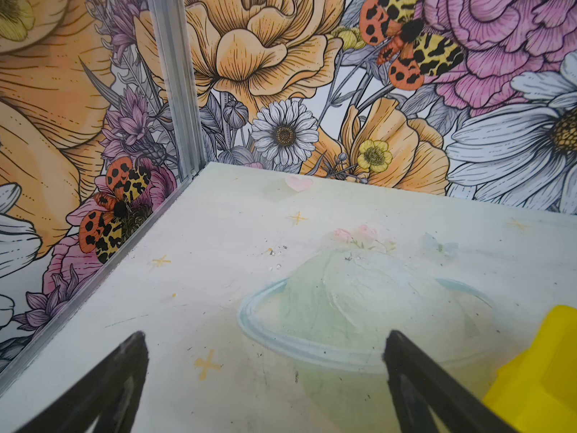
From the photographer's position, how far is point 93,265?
0.316 metres

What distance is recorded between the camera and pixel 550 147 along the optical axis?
1.301 feet

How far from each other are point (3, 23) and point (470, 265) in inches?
21.08

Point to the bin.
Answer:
(567, 374)

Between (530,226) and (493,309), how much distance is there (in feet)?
0.645

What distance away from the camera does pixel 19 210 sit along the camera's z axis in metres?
0.218

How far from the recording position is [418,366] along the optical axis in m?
0.082

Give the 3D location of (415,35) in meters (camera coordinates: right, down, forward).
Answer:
(0.176, -0.235, 0.348)

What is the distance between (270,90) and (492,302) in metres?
0.411

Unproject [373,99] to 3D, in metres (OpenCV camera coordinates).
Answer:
(0.136, -0.177, 0.401)

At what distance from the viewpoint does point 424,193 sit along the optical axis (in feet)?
1.460

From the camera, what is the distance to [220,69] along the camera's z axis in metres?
0.412

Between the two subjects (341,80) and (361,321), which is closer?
(361,321)

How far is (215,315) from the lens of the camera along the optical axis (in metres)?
0.247

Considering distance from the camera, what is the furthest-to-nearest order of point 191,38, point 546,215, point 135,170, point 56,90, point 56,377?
point 546,215, point 191,38, point 135,170, point 56,90, point 56,377

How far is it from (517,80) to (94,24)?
0.549m

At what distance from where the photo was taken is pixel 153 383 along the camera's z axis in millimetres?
198

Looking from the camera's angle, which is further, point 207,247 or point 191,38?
point 191,38
